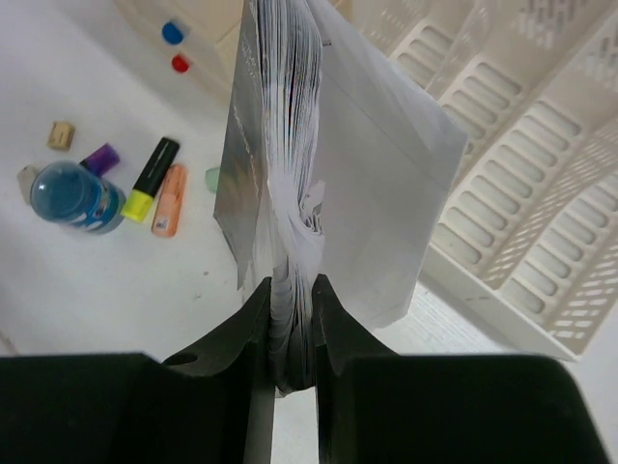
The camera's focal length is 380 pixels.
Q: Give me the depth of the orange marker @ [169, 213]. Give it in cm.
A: 42.7 centimeters.
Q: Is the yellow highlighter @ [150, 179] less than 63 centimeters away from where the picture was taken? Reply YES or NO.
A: YES.
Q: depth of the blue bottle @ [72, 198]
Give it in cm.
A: 37.7 centimeters.
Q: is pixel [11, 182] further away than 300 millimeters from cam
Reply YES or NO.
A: YES.
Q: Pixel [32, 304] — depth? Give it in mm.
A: 431 millimeters.
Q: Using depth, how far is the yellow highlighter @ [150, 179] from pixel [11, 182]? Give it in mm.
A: 185 millimeters.
